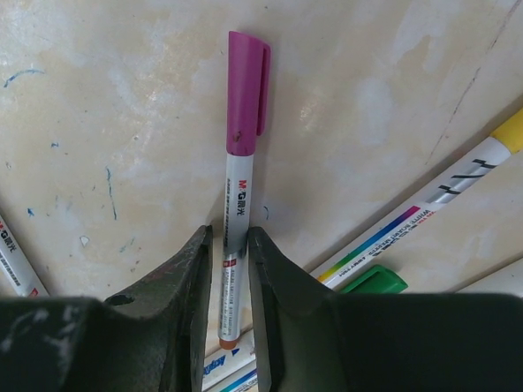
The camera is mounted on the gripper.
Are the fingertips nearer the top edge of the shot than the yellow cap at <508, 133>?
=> nope
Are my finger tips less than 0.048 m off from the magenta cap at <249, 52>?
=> nope
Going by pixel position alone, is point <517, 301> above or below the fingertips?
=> below
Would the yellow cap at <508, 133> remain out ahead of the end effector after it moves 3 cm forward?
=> nope
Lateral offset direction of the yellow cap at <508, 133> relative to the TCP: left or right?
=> right
